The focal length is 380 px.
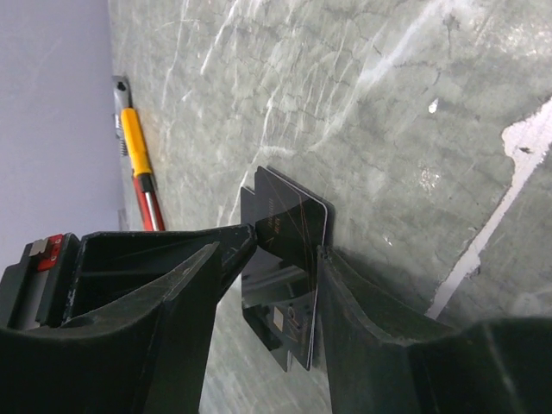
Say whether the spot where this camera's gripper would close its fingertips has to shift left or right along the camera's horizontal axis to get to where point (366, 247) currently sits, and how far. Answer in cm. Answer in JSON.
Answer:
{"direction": "right", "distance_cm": 3.5}

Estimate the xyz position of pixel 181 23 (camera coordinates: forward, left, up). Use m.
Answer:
(0.248, 0.063, 0.122)

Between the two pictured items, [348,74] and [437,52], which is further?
[348,74]

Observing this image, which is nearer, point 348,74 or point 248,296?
point 348,74

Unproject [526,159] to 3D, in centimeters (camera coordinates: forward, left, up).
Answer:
(8.0, -5.5, 1.0)

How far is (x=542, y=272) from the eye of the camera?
82mm

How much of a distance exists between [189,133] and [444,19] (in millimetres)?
211

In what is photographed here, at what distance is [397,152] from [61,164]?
59.2 centimetres

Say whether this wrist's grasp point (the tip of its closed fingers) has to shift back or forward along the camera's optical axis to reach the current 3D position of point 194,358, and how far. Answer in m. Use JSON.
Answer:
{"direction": "back", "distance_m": 0.044}

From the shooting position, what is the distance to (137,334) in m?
0.066

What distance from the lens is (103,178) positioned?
24.51 inches

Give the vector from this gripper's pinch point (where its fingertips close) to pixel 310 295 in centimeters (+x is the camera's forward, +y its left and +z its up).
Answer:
(1.5, -1.8, -2.1)

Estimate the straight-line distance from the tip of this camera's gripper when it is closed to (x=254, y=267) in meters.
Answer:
0.054

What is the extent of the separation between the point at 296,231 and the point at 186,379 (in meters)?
0.081

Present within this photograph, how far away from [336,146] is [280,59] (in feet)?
0.161

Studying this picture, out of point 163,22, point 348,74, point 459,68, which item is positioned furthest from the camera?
point 163,22

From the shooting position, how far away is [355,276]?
0.107 meters

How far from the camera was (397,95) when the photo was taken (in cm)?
10.8

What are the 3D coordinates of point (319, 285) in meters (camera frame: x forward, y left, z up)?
(0.133, -0.016, -0.028)

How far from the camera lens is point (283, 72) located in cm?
15.6

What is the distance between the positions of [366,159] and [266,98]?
68 mm

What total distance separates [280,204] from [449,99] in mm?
92

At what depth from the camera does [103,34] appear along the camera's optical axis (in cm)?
49.8

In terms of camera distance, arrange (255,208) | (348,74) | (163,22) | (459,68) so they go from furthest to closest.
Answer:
(163,22) → (255,208) → (348,74) → (459,68)

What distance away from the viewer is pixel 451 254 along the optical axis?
101 millimetres

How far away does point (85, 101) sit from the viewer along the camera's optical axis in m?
0.538
